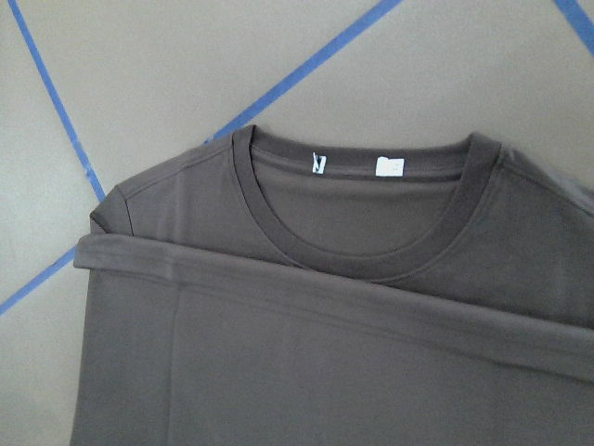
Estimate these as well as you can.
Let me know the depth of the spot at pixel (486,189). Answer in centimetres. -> around 28.4 cm
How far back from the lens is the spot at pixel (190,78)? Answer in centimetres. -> around 37.6 cm
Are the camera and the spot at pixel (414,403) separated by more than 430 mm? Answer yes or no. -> no
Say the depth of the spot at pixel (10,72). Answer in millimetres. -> around 469 mm
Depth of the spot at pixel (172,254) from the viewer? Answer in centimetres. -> around 38.4 cm
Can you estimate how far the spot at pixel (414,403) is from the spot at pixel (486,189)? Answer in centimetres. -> around 15.9 cm
